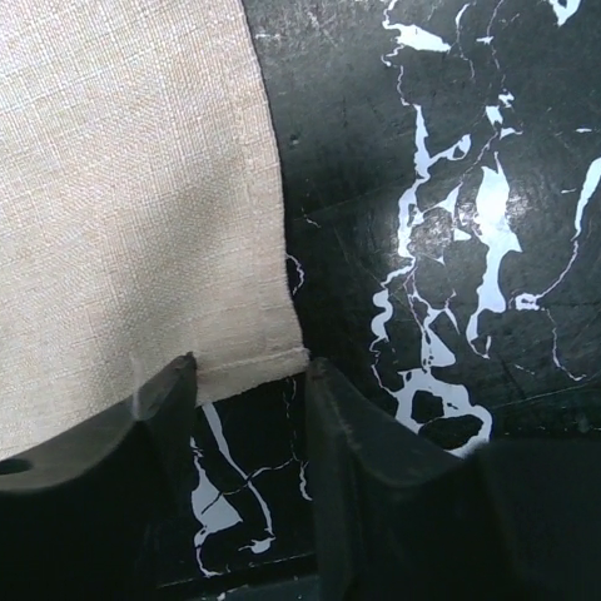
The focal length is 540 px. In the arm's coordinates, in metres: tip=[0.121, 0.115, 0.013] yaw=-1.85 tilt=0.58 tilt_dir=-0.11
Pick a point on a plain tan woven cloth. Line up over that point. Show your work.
Plain tan woven cloth: pixel (14, 238)
Where the gripper would land: (248, 364)
Error right in the picture ≈ -0.063 m
Error up in the picture ≈ 0.036 m
Picture right, in the arm's axes = (cos(yaw), sin(yaw)) = (cos(-1.85), sin(-1.85)) = (-0.276, -0.961)
Picture up, in the arm's axes = (-sin(yaw), cos(yaw)) = (0.961, -0.276)
Move = error right × picture right + error up × picture up = -0.063 × (-0.276, -0.961) + 0.036 × (0.961, -0.276) = (0.052, 0.051) m
Goal = tip + move = (0.121, 0.115) + (0.052, 0.051) = (0.173, 0.166) m
Length of the move = √(0.052² + 0.051²) = 0.073 m
Lined up to begin with (within 0.02 m)? 0.073 ≥ 0.02, so no
